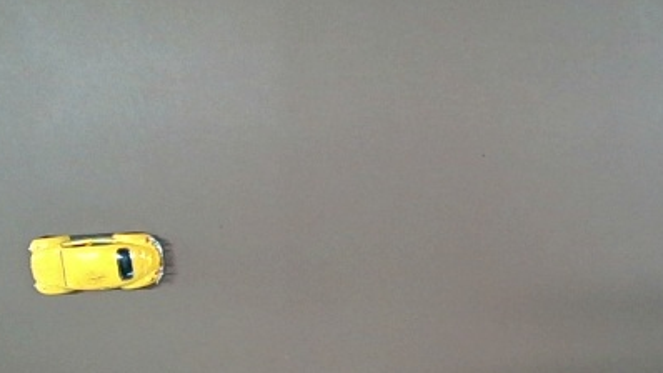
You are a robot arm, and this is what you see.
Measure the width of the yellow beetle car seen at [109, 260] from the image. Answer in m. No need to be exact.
Approx. 0.05 m

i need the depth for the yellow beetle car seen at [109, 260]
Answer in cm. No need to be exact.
Approx. 51 cm

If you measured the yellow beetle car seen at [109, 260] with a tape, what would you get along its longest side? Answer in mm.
Approx. 104 mm

